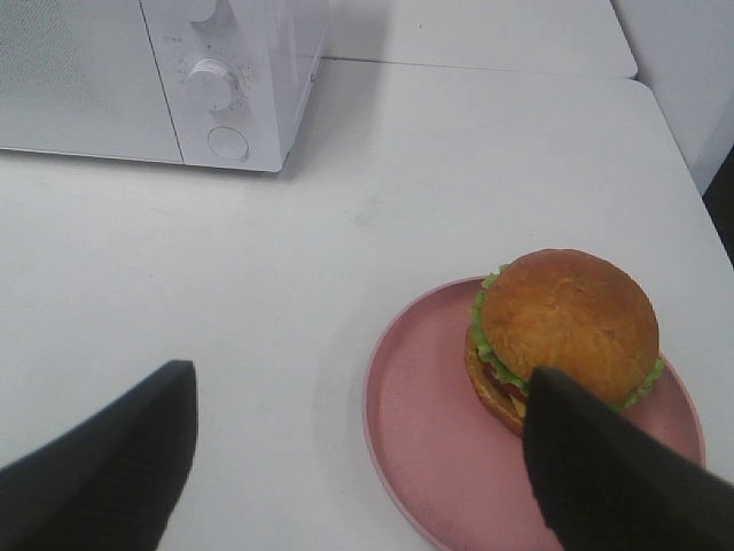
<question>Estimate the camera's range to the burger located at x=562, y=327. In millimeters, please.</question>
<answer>317</answer>
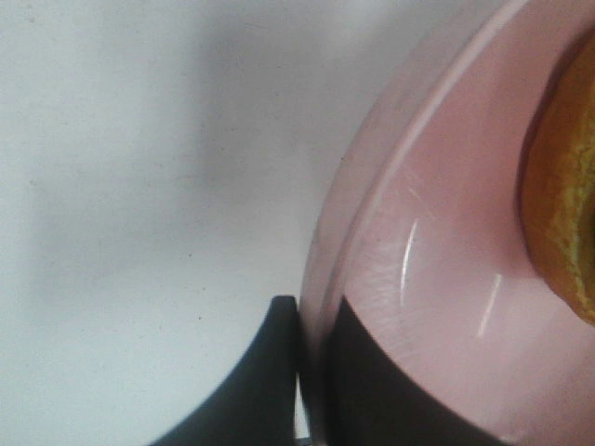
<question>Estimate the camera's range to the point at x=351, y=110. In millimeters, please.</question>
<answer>185</answer>
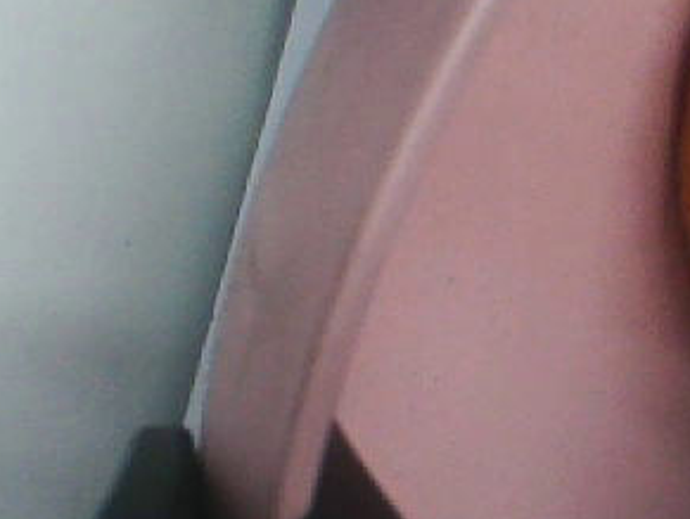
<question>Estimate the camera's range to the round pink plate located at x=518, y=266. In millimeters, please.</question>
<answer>138</answer>
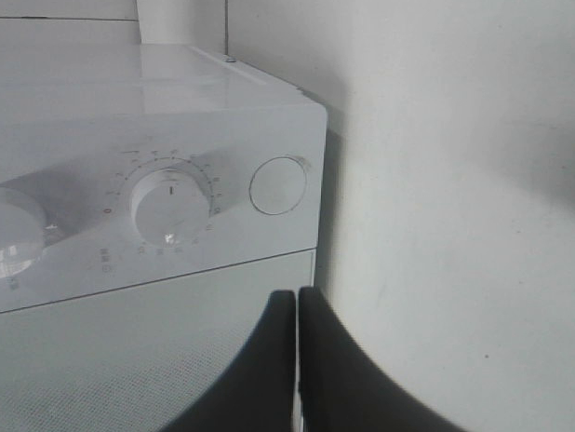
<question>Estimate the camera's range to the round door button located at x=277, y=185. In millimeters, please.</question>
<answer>264</answer>
